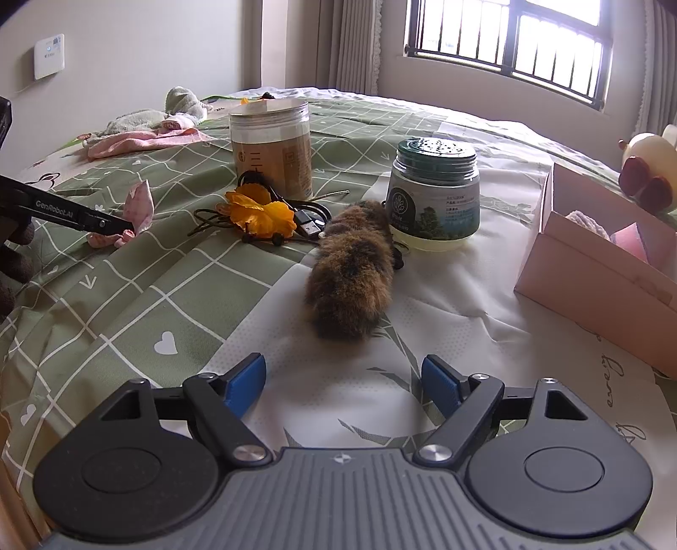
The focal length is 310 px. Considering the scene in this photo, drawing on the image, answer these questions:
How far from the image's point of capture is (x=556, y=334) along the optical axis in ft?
0.582

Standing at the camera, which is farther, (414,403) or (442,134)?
(442,134)

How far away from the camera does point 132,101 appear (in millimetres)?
954

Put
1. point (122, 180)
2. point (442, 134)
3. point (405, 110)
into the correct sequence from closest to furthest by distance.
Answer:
point (122, 180) → point (442, 134) → point (405, 110)

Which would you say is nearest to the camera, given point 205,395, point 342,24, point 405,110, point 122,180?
point 205,395

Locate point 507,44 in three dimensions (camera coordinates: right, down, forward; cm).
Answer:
(104.8, -155.6, 136.8)

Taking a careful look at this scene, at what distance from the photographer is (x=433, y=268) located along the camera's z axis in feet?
0.751

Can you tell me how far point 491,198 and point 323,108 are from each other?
0.606m

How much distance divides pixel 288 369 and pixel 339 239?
0.254 feet

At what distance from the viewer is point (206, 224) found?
24.4cm

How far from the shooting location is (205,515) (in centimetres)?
3.8

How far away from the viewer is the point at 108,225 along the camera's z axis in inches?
8.31

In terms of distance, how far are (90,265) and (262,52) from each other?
68.52 inches

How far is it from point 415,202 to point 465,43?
2123 millimetres

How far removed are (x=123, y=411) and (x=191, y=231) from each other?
19.9 cm

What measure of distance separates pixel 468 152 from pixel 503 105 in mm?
1951

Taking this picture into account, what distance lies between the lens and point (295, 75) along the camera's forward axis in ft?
5.740

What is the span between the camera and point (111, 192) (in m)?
0.285

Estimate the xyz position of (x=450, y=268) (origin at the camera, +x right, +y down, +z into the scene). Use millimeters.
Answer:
(80, -14, 229)

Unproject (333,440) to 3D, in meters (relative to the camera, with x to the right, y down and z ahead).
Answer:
(-0.005, 0.066, 0.125)

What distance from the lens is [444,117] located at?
82.7cm

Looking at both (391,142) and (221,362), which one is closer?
(221,362)

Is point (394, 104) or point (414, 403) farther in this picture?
point (394, 104)
